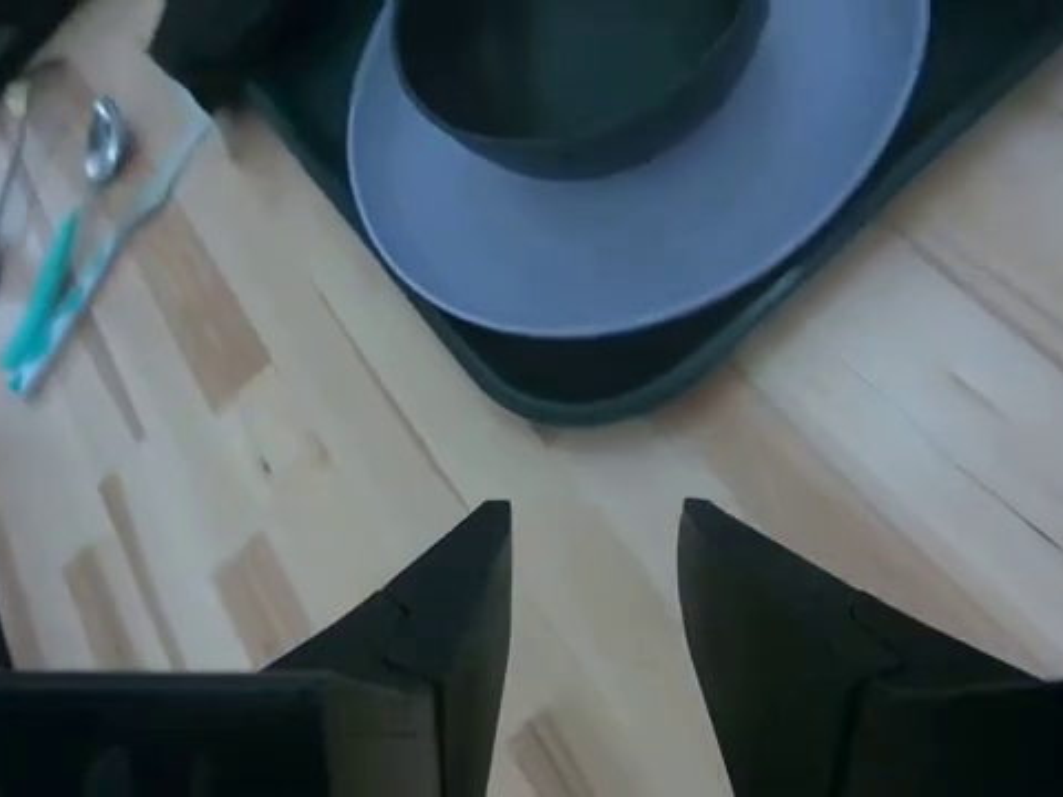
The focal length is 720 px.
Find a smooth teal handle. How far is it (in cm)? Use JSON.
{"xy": [52, 275], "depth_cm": 46.8}
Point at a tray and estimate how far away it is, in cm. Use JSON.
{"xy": [574, 384], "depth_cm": 29.4}
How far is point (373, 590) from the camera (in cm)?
32.6
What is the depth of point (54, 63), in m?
0.557
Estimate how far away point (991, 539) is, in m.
0.238
